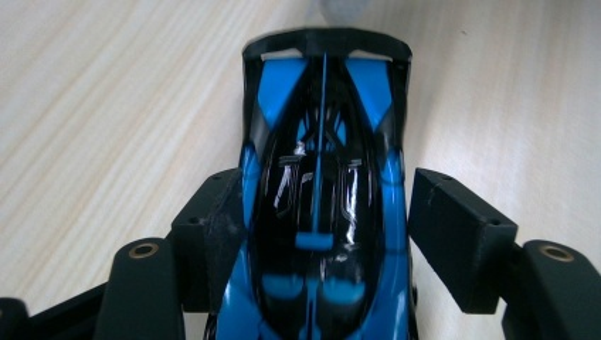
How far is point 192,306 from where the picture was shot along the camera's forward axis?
71mm

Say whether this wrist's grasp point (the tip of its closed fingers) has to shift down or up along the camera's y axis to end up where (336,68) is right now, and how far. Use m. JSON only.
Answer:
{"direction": "up", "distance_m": 0.048}

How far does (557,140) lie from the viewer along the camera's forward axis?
138 millimetres

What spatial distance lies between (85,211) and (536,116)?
214mm

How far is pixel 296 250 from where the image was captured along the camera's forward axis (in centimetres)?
10.2

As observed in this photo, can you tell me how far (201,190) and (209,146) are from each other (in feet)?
0.234

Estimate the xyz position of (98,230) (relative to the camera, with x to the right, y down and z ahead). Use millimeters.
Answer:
(-91, 27, 137)

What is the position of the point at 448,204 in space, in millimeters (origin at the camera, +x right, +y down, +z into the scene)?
(38, 9, 78)

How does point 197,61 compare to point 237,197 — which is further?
point 197,61

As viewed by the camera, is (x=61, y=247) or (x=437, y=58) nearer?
(x=61, y=247)

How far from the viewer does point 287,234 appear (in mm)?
104

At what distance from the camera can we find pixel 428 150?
0.140 m

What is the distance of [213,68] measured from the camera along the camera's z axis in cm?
16.7

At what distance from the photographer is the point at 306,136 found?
113 millimetres

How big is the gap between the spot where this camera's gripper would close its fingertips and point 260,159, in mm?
27

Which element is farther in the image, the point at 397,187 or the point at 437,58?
the point at 437,58

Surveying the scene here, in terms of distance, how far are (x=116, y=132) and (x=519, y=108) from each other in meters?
0.198

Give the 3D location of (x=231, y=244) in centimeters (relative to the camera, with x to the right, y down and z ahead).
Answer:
(-1.9, 2.0, 8.3)

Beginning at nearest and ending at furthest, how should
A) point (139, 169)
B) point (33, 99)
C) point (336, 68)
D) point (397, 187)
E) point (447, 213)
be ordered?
1. point (447, 213)
2. point (397, 187)
3. point (336, 68)
4. point (139, 169)
5. point (33, 99)

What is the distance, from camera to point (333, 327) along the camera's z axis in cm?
9.5

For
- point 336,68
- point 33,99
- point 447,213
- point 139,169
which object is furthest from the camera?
point 33,99

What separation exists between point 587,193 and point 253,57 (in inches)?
5.95

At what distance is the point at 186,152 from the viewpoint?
14.9 cm

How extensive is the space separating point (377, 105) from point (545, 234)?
3.38 inches

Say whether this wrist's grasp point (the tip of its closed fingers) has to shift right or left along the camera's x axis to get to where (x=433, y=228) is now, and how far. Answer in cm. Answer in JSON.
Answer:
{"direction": "right", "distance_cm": 2.7}

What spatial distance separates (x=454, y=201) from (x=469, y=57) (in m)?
0.117

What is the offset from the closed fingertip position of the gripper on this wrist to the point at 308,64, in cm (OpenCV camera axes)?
(-0.6, -5.0, 1.1)
